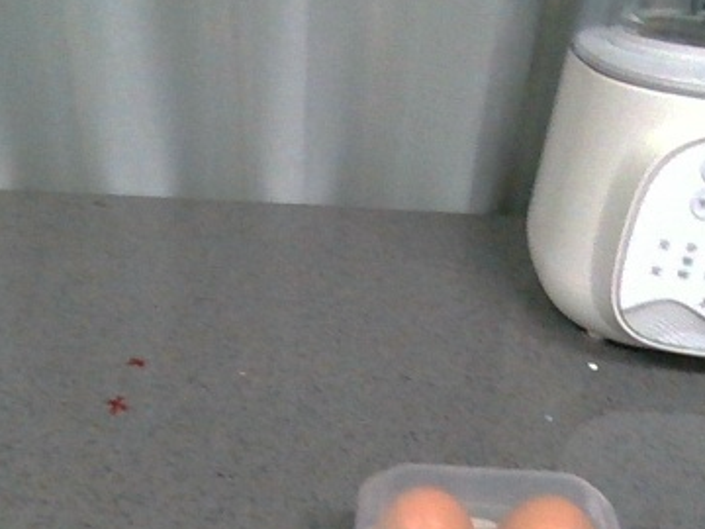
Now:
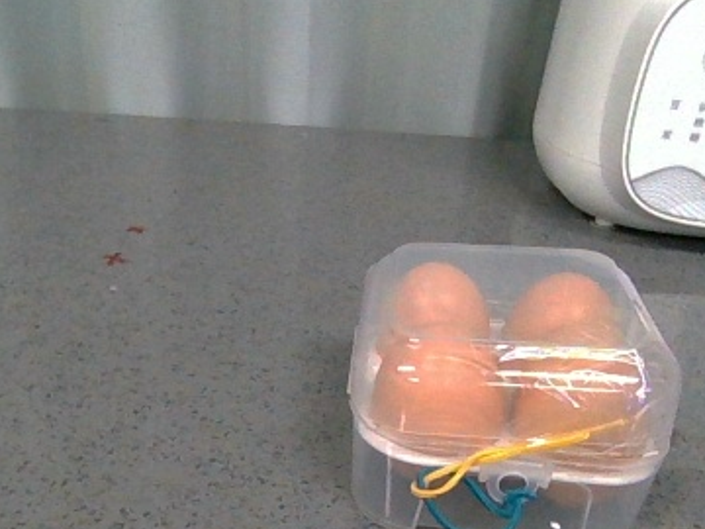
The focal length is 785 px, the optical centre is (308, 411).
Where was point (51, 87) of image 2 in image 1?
[50, 168]
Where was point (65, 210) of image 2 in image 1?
[67, 336]
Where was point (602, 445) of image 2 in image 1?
out of view
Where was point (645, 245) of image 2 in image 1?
[634, 363]
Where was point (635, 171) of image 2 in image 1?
[625, 303]
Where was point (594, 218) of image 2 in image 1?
[585, 330]
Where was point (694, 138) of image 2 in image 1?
[682, 274]
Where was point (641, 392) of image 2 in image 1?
out of view
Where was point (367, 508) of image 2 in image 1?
out of view
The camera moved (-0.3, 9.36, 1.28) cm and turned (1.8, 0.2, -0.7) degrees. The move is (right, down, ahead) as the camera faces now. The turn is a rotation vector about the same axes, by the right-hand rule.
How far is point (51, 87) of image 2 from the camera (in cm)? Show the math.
In image 1: (50, 168)
Lens distortion: small
Corrected for the turn = (50, 168) rotated by (-1.8, -0.2, 0.7) degrees = (52, 191)
Parallax in y = 191 - 87 = 104 px
Pixels from centre = 191 - 411 = -220 px
Depth = (focal length * move down - pixels from centre * move ahead) / parallax = (785 * 9.36 - (-220) * 1.28) / 104 = (7347.6 - (-281.6)) / 104 = 7629.2 / 104 = 73.4 cm
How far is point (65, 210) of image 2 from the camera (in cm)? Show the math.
In image 1: (67, 336)
Lens distortion: small
Corrected for the turn = (67, 336) rotated by (-1.8, -0.2, 0.7) degrees = (65, 358)
Parallax in y = 358 - 210 = 148 px
Pixels from centre = 358 - 411 = -53 px
Depth = (focal length * move down - pixels from centre * move ahead) / parallax = (785 * 9.36 - (-53) * 1.28) / 148 = (7347.6 - (-67.84)) / 148 = 7415.44 / 148 = 50.1 cm
